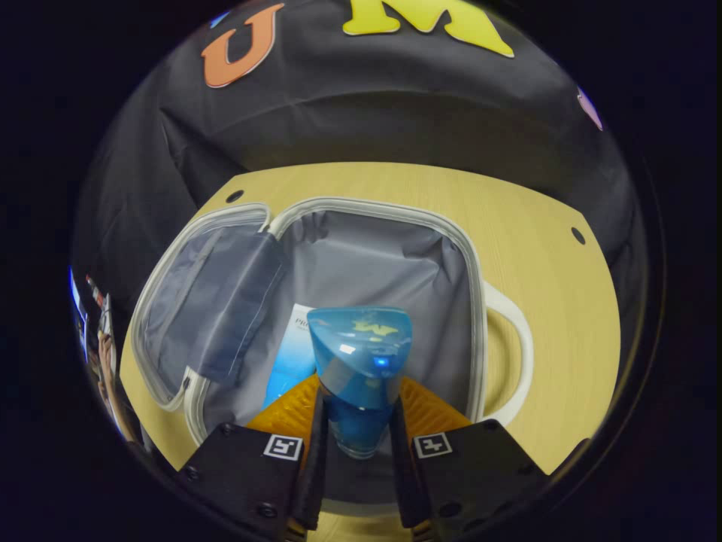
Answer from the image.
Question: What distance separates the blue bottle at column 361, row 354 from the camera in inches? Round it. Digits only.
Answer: 3

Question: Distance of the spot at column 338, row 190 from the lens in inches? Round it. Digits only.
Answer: 19

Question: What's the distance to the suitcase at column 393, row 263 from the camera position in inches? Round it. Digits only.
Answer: 11

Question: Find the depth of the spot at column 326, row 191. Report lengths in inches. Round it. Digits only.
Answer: 19

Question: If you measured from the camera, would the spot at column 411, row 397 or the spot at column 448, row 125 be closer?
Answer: spot at column 411, row 397

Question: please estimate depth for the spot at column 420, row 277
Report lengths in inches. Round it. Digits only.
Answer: 11

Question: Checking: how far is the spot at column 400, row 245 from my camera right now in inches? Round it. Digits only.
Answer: 11

